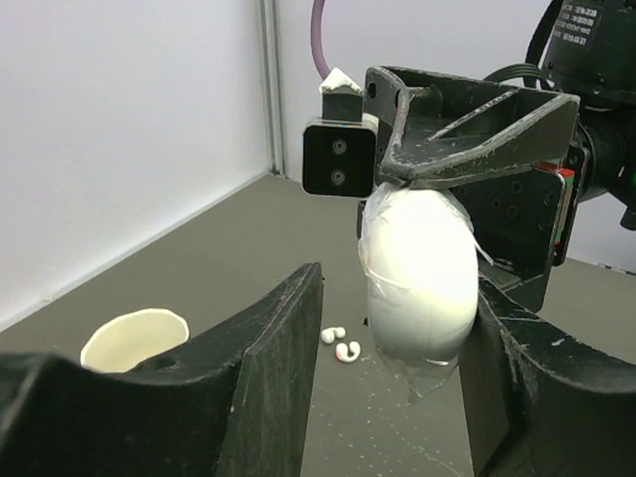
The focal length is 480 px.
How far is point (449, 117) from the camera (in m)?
0.200
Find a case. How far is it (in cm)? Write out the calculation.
Position in the image: (420, 273)
Edges: (409, 191), (435, 387)
Size in the image = √((435 - 409)² + (387 - 191)²) = 198 px
True size ≈ 4.6 cm
Depth = focal length · true size / size in the image = 480 · 4.6 / 198 = 11.2 cm
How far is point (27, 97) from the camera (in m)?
0.549
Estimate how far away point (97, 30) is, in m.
0.601
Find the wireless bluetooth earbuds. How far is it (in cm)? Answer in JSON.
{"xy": [343, 348], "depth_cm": 54.6}
